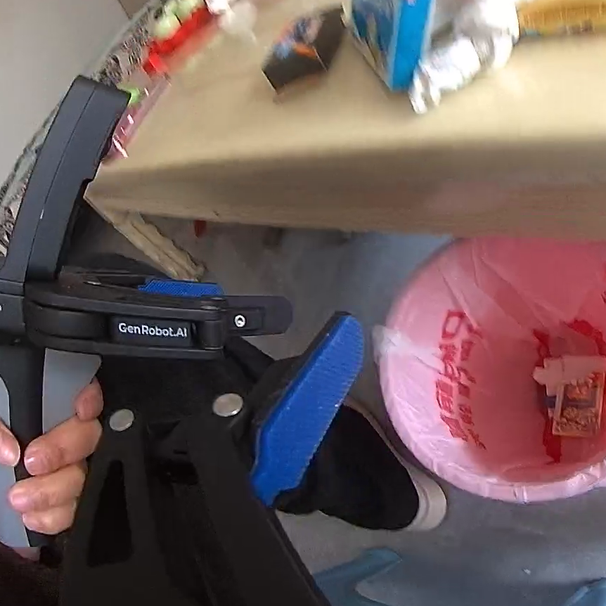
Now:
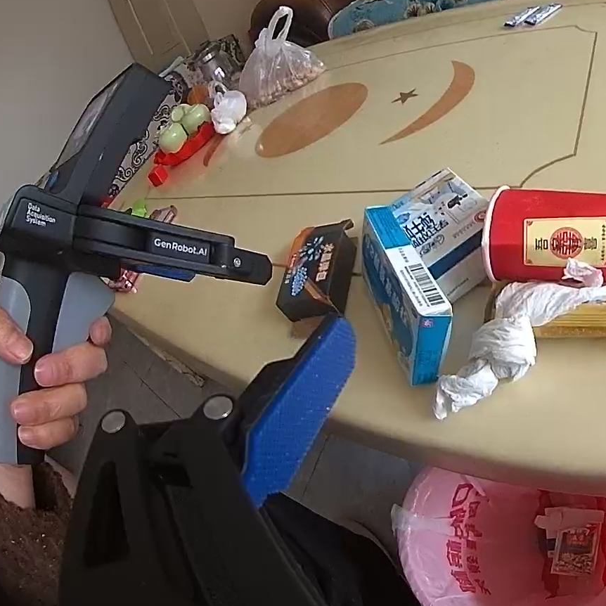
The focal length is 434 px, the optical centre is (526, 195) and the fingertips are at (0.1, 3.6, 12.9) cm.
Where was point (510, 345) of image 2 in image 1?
[492, 11]
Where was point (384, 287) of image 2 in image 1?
[369, 4]
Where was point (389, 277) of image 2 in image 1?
out of view
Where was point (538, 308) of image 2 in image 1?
out of view
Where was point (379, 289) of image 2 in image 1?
[365, 16]
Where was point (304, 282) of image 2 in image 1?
[292, 45]
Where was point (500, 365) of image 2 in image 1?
[482, 35]
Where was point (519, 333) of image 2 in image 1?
out of view
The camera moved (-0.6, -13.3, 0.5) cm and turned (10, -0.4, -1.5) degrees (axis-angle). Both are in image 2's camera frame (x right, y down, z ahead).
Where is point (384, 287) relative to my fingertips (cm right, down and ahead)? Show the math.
In image 1: (369, 4)
Lens distortion: too large to triangulate
Depth by eye ≈ 25.0 cm
Right of the camera ≈ -8.6 cm
Down from the camera ≈ 5.6 cm
From the fingertips = (right, down, depth) - fingertips = (-8.6, 5.6, 25.0) - (0.1, 3.6, 12.9) = (-8.7, 2.0, 12.1) cm
Between the fingers? no
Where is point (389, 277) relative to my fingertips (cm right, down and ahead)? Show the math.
In image 1: out of view, so can't triangulate
Depth by eye ≈ 23.9 cm
Right of the camera ≈ -7.9 cm
Down from the camera ≈ 4.7 cm
From the fingertips = (right, down, depth) - fingertips = (-7.9, 4.7, 23.9) - (0.1, 3.6, 12.9) = (-8.0, 1.1, 11.0) cm
Between the fingers? no
